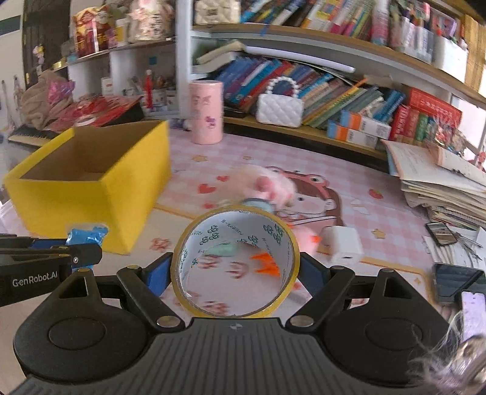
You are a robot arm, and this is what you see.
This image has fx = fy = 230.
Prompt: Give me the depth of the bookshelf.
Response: roughly 484 millimetres

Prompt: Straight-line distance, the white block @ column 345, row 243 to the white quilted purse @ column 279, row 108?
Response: roughly 431 millimetres

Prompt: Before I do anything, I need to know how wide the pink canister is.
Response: roughly 86 millimetres

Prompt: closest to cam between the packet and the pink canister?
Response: the packet

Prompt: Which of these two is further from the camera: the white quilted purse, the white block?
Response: the white quilted purse

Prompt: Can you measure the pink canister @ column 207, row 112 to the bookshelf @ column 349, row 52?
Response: roughly 454 millimetres

